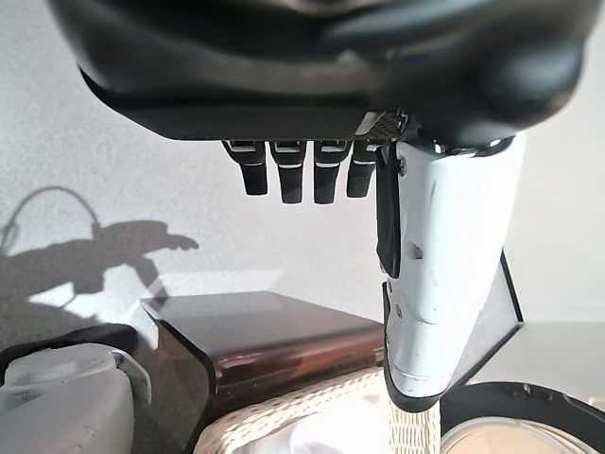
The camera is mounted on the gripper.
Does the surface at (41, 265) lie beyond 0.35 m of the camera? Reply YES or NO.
YES
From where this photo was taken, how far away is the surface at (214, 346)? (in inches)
12.6
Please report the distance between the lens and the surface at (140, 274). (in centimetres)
57.1
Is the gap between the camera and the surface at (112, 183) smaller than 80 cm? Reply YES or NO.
YES
